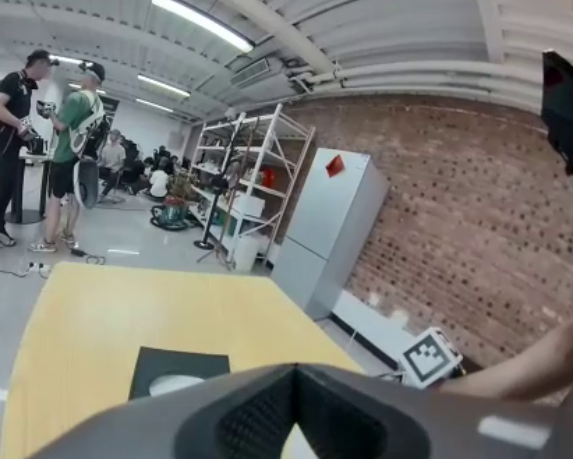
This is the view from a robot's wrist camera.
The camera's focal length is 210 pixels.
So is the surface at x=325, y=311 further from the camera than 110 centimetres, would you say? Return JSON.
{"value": true}
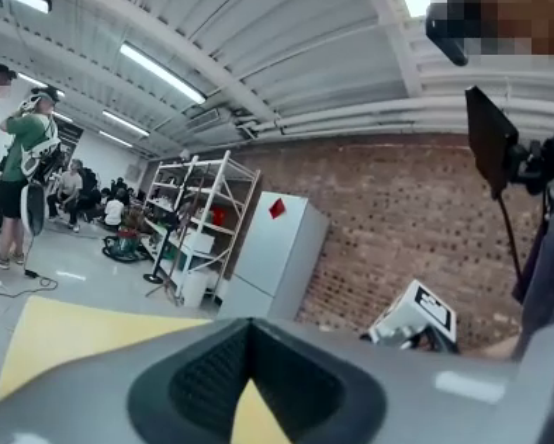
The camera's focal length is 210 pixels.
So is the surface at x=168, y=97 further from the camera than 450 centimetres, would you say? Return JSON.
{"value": false}
